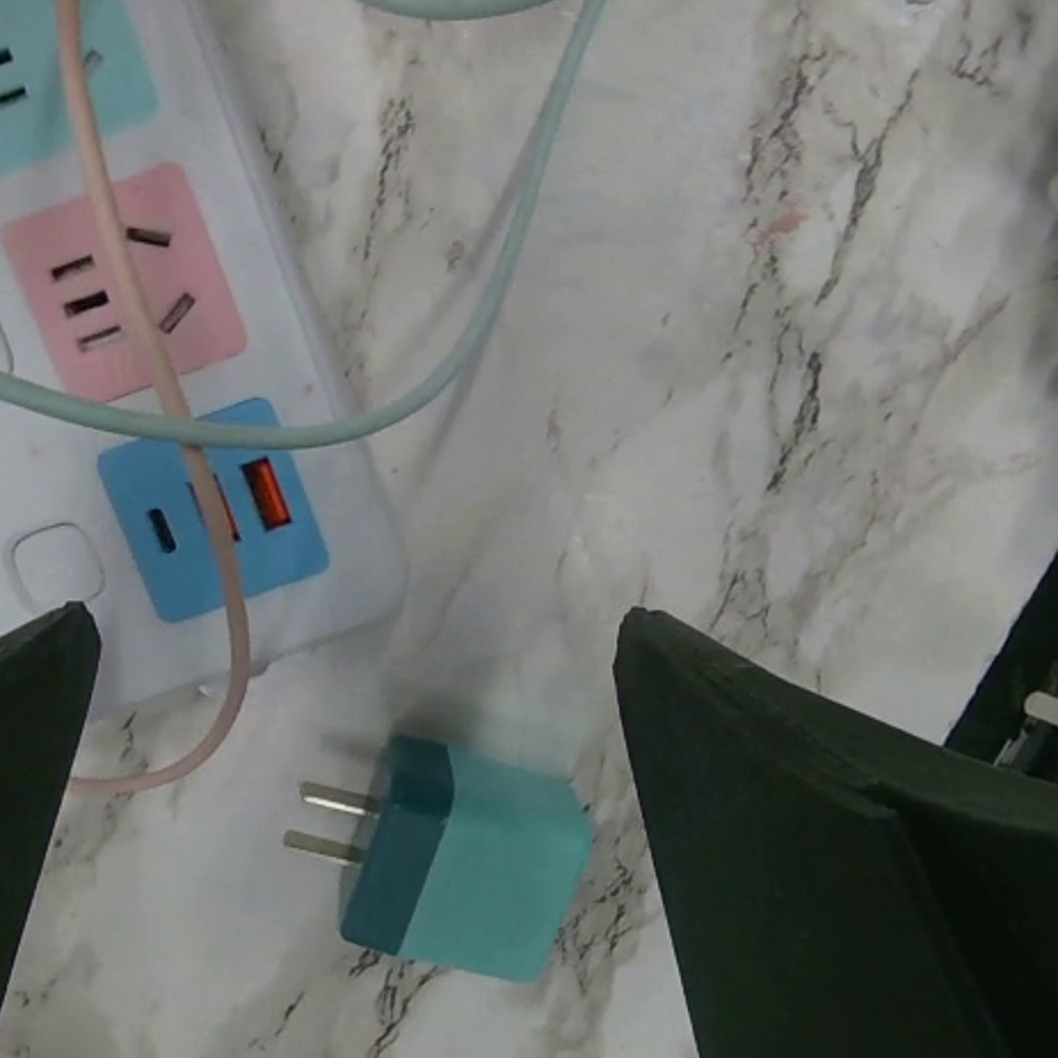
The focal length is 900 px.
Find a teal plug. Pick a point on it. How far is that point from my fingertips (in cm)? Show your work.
Where the fingertips would meet: at (358, 633), depth ≈ 14.9 cm
Teal plug: at (469, 853), depth ≈ 18.2 cm
Forward = object depth - fingertip depth = 18.2 - 14.9 = 3.3 cm
Right of the fingertips ≈ 2.1 cm
Down from the fingertips ≈ 4.9 cm
Distance = √(forward² + right² + down²) = √(3.3² + 2.1² + 4.9²) = 6.3 cm
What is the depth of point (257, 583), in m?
0.165
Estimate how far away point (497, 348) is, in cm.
18.8
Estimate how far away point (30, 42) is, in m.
0.146
